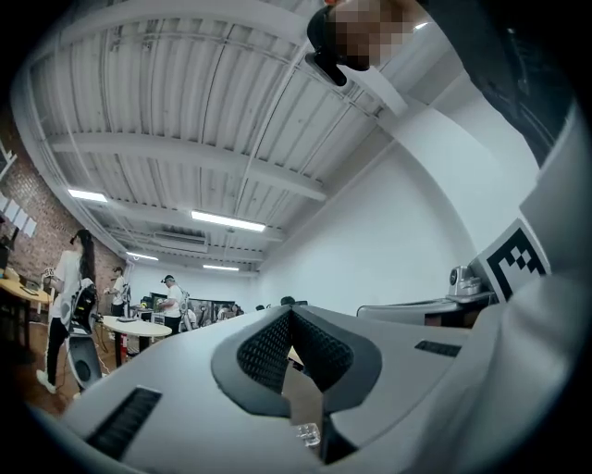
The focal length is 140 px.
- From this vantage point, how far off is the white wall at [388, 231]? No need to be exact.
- roughly 1.5 m
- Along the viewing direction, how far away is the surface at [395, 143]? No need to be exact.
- roughly 1.4 m
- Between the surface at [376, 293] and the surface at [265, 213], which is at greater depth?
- the surface at [265, 213]
